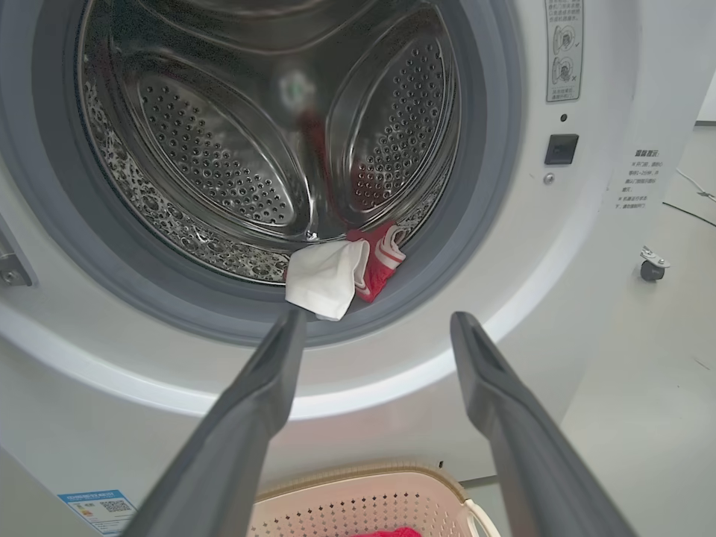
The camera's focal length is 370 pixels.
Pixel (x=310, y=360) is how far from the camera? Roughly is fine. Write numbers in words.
thirty-four centimetres
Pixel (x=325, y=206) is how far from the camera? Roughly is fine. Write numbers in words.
sixty-five centimetres
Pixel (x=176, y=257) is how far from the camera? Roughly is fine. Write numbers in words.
thirty-five centimetres
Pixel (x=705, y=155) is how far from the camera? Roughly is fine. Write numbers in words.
one hundred ninety-one centimetres
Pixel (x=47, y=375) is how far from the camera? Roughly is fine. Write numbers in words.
twenty-nine centimetres
